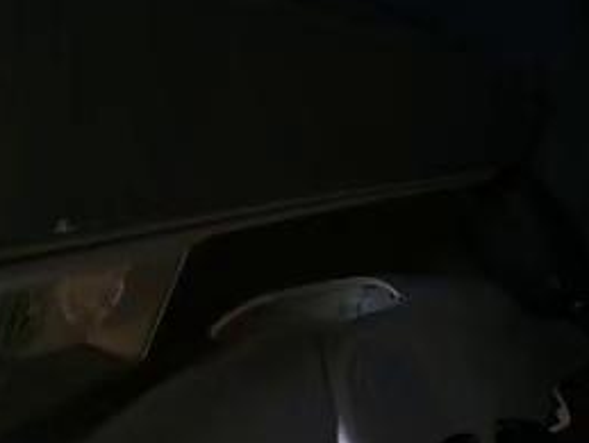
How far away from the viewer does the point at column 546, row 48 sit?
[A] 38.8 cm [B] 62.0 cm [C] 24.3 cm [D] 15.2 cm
B
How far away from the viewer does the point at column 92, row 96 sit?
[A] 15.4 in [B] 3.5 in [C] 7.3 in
C
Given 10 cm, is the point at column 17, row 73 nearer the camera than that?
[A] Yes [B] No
B
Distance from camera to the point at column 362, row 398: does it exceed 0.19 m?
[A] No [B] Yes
B
